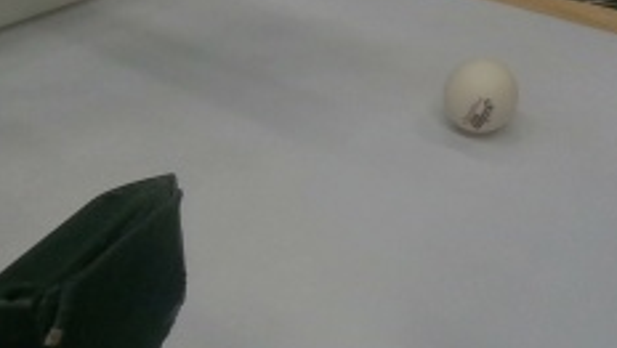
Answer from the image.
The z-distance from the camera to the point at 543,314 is 0.215 m.
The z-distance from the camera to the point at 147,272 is 0.080 m.
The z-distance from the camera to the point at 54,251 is 0.071 m.
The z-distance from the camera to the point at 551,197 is 0.267 m.
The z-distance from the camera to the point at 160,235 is 0.084 m.
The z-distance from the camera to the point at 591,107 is 0.327 m.
